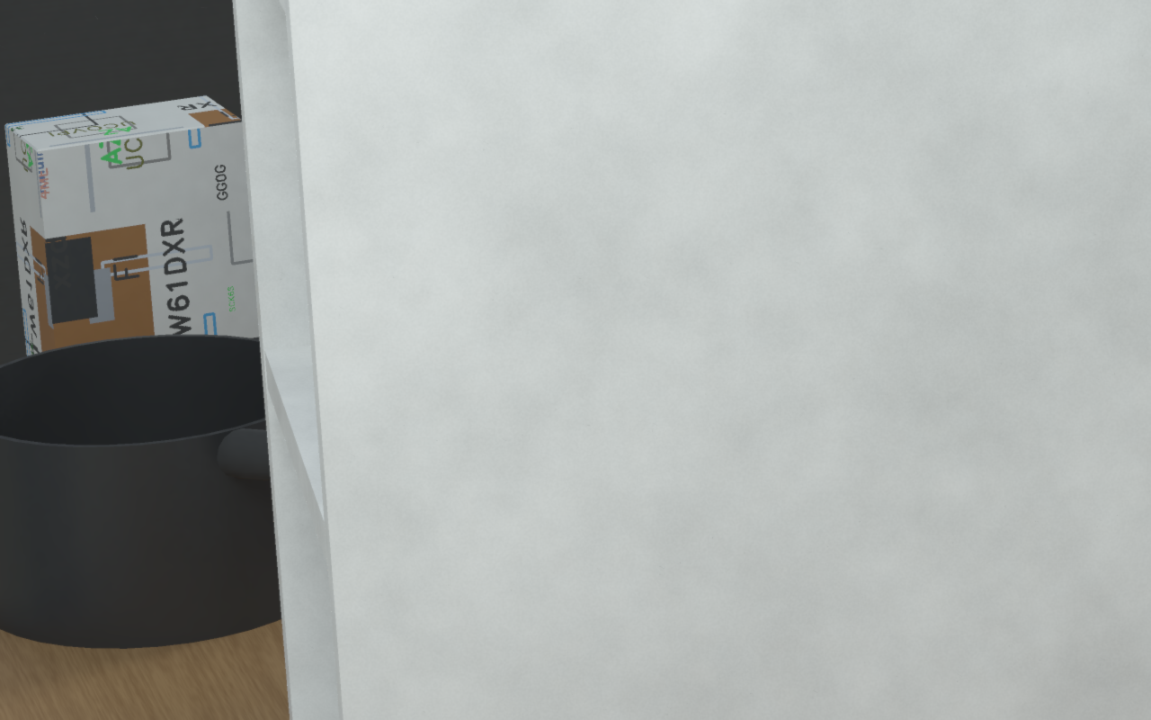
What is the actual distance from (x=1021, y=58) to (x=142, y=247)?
2.601ft

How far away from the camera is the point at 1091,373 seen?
4.721 feet

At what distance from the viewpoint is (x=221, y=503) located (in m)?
1.900

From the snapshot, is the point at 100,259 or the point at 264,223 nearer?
the point at 264,223

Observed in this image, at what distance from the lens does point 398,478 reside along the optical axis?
1.409m

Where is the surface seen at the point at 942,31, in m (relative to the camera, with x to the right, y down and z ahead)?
(0.119, -0.107, 1.397)

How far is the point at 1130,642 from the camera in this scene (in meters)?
1.469

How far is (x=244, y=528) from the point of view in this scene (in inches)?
75.15

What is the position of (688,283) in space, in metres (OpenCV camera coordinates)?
(0.037, -0.025, 1.407)

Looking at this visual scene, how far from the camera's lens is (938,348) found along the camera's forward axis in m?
1.428

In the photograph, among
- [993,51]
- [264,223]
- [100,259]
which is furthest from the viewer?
[100,259]

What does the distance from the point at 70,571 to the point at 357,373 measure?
0.536 meters

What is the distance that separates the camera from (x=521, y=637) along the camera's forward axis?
1432 millimetres

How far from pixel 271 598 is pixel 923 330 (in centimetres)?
57.4

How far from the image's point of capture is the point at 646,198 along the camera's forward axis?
1396 millimetres

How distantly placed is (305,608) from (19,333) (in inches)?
38.03

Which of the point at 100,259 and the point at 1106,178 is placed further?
the point at 100,259

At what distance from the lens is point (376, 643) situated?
142.4 centimetres

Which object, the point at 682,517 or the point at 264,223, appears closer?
the point at 682,517

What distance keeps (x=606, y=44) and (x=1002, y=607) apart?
0.241 metres

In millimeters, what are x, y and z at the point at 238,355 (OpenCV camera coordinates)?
(-159, -2, 2031)

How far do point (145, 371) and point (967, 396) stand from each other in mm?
695

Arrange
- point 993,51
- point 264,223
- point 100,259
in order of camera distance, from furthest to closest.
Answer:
point 100,259
point 264,223
point 993,51
